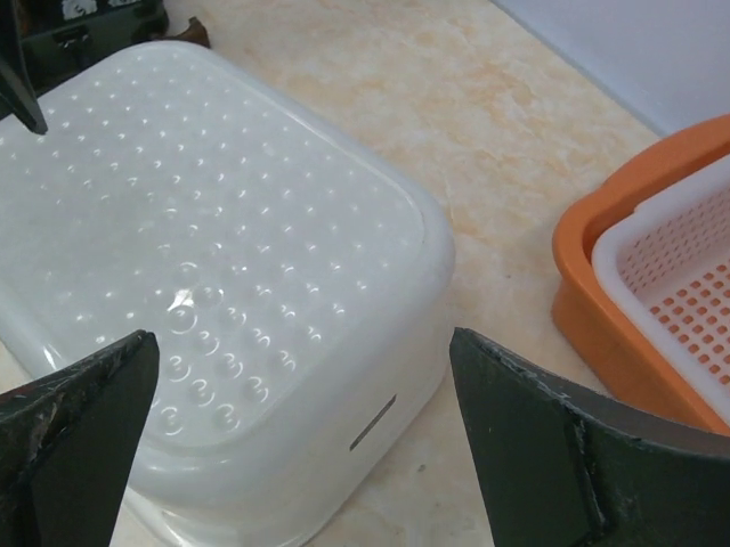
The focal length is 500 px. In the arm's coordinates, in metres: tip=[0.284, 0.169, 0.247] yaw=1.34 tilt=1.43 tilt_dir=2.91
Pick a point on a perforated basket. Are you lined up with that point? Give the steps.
Perforated basket: pixel (697, 259)
Going straight down, the gripper lands at: (304, 427)
Error right in the image ≈ 0.323 m
Error up in the image ≈ 0.164 m
Image right, in the arm's axes = (cos(yaw), sin(yaw)) = (cos(1.34), sin(1.34)) = (0.229, 0.973)
Image up, in the arm's axes = (-sin(yaw), cos(yaw)) = (-0.973, 0.229)
Move = error right × image right + error up × image up = 0.323 × (0.229, 0.973) + 0.164 × (-0.973, 0.229) = (-0.086, 0.352) m
Goal = tip + move = (0.284, 0.169) + (-0.086, 0.352) = (0.198, 0.521) m
Distance to move = √((-0.086)² + 0.352²) = 0.362 m
Lined up (within 0.02 m)? 0.362 ≥ 0.02, so no
